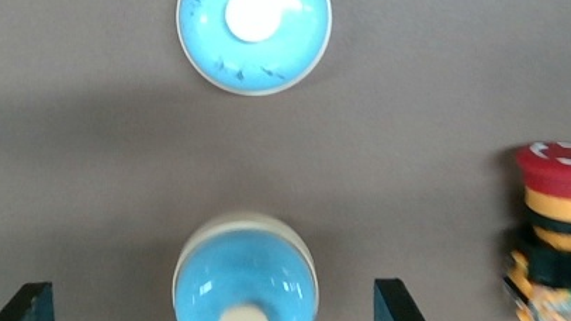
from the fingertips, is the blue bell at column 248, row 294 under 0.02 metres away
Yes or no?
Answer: no
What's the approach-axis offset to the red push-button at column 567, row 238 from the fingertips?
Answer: Approximately 4.2 centimetres.
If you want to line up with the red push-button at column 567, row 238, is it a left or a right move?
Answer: From what I can see, right.
